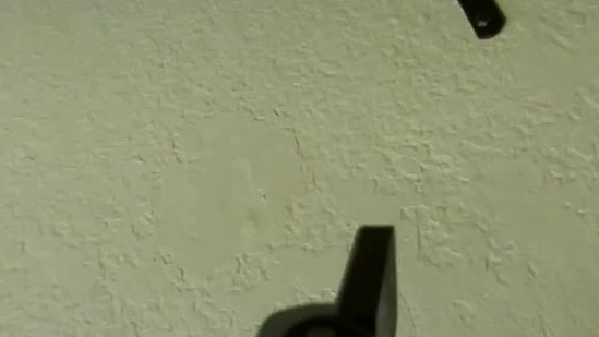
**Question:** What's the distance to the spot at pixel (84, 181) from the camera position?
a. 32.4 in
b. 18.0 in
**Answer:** b

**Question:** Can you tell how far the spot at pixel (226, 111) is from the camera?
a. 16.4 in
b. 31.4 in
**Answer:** a

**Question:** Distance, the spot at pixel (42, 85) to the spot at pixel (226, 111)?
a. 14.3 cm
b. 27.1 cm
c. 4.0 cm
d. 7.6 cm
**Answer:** a

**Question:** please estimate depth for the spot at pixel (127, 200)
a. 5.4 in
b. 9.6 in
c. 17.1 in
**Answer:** c

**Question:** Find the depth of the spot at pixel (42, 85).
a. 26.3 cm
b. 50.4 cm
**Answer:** b

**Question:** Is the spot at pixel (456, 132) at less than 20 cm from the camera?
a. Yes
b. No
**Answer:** b

